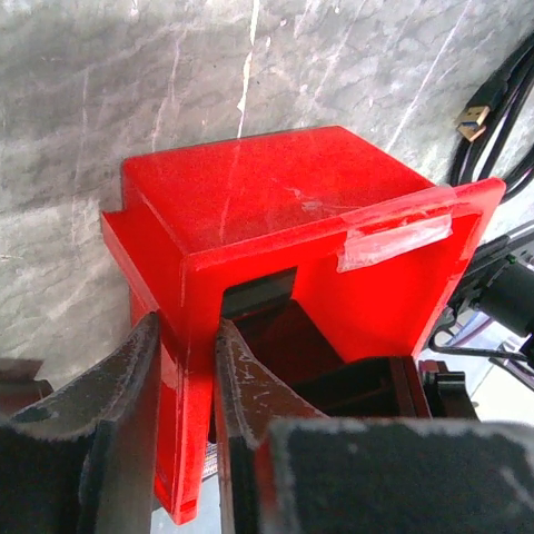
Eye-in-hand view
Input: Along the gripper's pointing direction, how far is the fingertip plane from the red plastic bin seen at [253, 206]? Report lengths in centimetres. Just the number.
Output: 3.3
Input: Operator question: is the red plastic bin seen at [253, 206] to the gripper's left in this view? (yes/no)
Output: No
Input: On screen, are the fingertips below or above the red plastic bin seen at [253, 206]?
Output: Below
